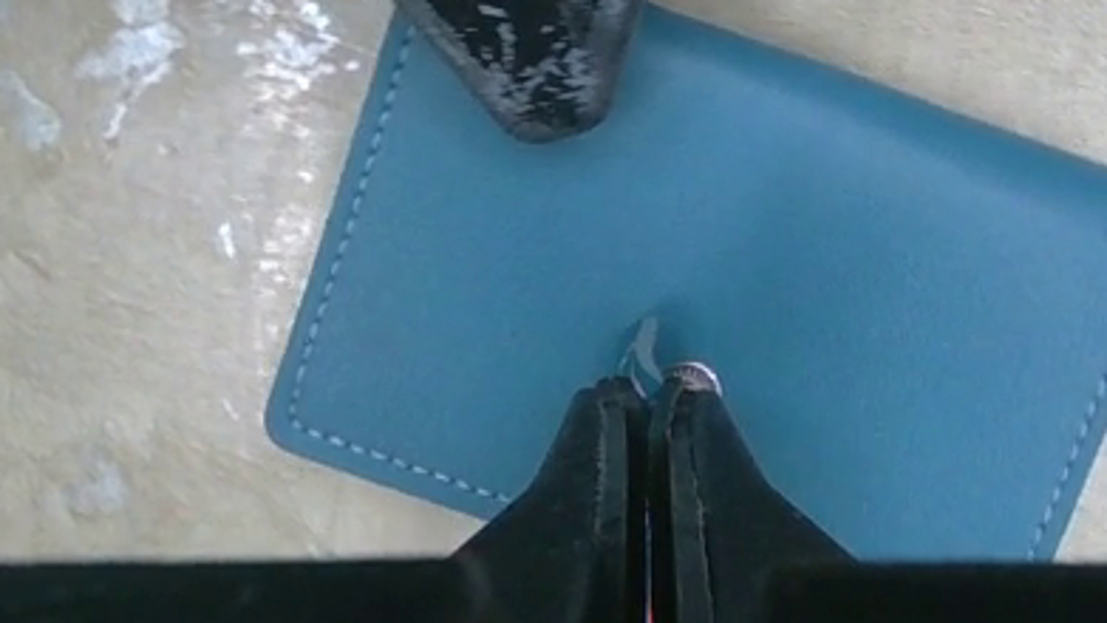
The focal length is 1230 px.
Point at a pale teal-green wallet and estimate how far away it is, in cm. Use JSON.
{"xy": [893, 261], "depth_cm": 16.3}
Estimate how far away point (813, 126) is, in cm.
16.1
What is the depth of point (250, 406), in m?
0.185
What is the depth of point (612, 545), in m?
0.090
